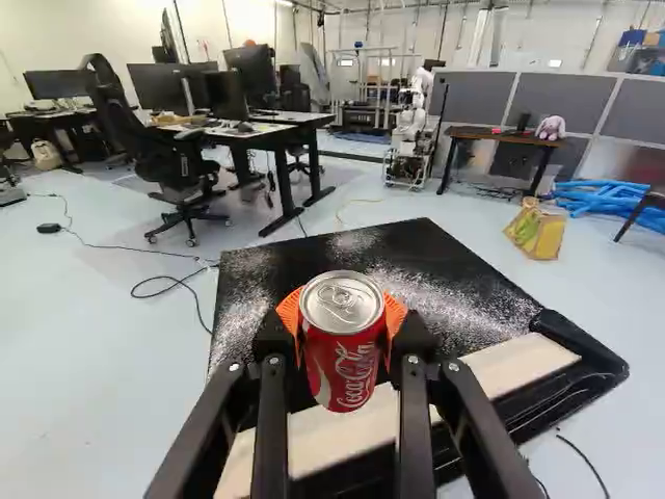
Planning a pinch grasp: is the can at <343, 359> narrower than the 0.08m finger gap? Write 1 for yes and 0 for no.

1

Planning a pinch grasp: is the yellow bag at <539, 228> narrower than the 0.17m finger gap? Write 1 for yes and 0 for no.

0

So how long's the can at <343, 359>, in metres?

about 0.11m

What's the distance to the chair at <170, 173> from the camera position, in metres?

about 1.68m

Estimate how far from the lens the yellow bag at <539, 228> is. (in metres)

about 1.80m

